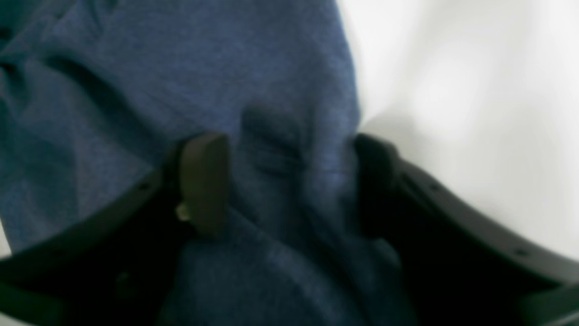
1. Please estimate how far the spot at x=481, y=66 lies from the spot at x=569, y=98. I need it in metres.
Around 0.031 m, point to point.
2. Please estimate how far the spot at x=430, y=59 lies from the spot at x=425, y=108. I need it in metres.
Around 0.022 m, point to point.
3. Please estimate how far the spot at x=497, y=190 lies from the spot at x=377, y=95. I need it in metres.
Around 0.061 m, point to point.
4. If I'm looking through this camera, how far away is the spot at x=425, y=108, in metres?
Maybe 0.106 m.
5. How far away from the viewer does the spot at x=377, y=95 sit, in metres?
I'd estimate 0.114 m.
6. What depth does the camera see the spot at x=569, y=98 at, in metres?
It's about 0.088 m away.
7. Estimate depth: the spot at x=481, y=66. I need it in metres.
It's 0.100 m away.
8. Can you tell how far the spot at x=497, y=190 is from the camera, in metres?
Close to 0.095 m.
